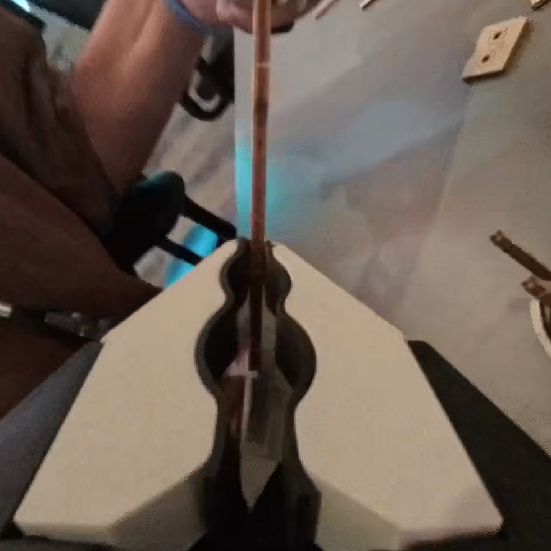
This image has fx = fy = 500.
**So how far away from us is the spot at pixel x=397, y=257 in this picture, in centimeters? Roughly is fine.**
~24 cm

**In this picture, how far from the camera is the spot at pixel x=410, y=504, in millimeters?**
~66 mm

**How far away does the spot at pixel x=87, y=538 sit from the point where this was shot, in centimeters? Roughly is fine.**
~6 cm

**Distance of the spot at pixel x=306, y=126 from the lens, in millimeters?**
~378 mm

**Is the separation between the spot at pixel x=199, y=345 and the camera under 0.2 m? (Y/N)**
Y

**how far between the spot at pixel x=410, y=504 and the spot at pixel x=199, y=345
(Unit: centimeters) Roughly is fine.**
~5 cm

